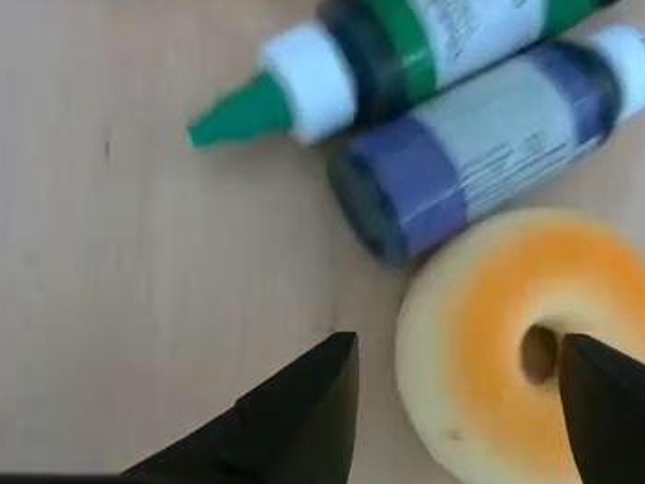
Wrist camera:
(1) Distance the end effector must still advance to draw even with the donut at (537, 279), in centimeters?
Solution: 5.4 cm
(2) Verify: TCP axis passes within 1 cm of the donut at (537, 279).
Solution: no
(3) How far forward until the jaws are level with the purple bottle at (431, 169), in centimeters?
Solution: 5.9 cm
